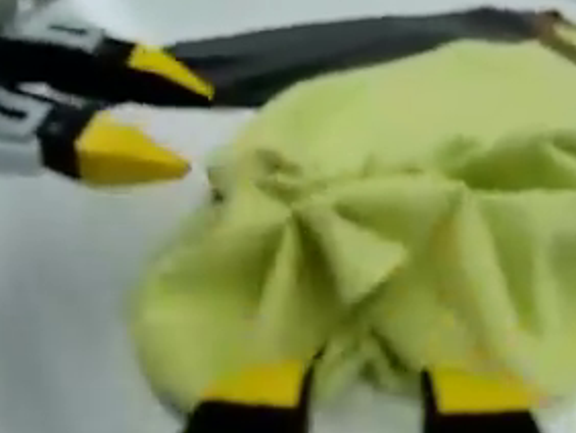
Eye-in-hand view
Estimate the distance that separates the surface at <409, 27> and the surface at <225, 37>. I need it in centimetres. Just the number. 19.1
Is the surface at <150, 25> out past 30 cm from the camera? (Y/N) Y
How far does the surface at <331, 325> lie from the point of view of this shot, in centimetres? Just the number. 13.2
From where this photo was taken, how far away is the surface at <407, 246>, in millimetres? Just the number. 124
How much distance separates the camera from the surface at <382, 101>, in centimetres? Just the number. 25.0
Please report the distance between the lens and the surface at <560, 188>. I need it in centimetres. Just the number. 13.1
